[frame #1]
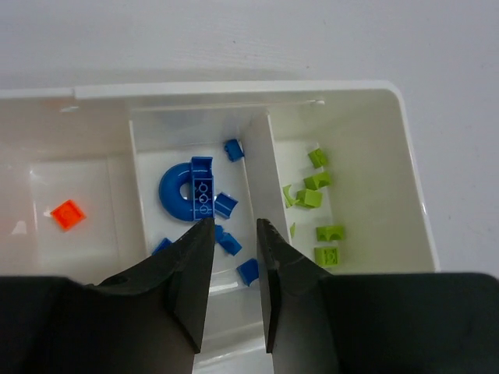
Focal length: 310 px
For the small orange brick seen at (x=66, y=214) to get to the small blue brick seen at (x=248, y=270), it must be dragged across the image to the right.
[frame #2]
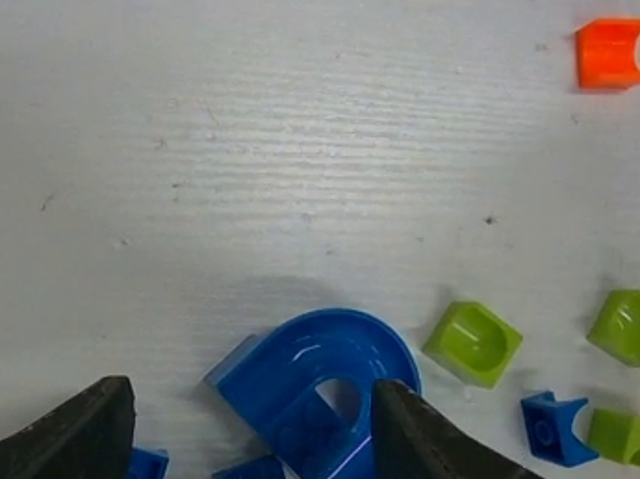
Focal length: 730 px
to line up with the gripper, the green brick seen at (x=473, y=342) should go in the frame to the left.
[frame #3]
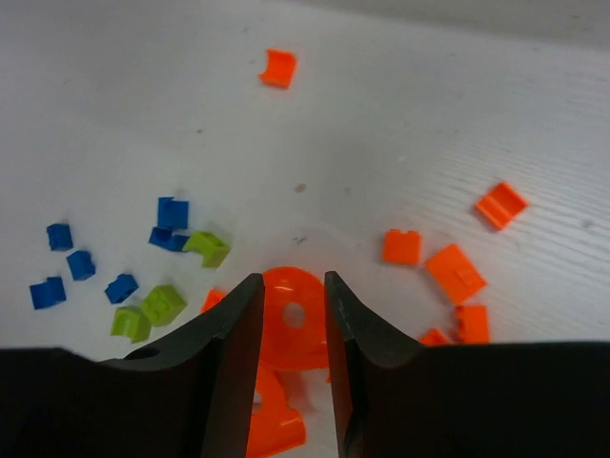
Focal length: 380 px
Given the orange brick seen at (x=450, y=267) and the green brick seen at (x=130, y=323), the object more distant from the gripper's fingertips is the green brick.
